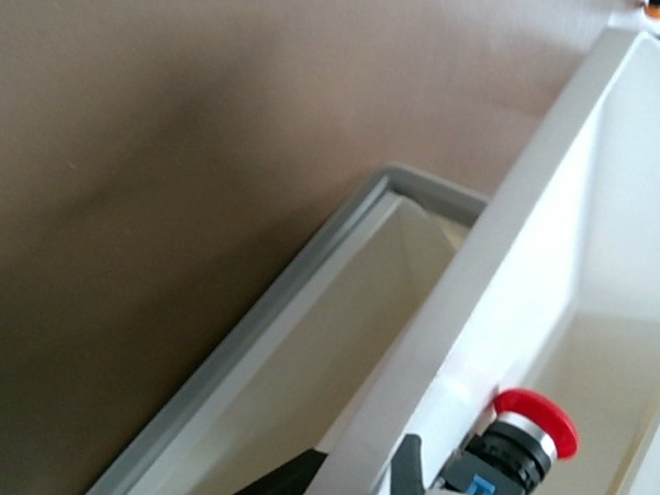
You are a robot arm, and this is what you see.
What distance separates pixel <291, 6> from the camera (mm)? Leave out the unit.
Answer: 274
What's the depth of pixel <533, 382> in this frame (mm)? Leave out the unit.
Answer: 308
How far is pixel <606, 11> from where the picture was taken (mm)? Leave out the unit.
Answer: 613
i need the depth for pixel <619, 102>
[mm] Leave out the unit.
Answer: 213
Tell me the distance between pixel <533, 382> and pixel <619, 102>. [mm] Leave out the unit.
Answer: 160
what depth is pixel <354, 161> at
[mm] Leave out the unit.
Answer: 369
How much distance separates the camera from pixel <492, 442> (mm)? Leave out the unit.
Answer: 225
